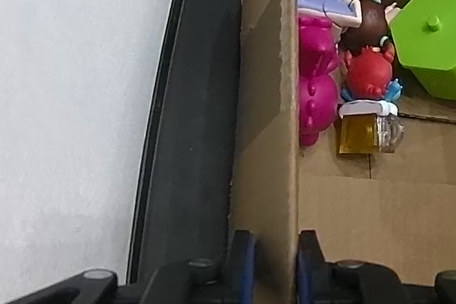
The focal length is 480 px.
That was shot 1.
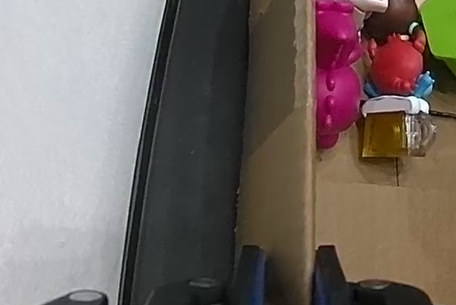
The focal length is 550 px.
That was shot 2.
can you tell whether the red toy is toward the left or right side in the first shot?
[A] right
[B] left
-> A
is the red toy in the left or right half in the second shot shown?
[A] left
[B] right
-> B
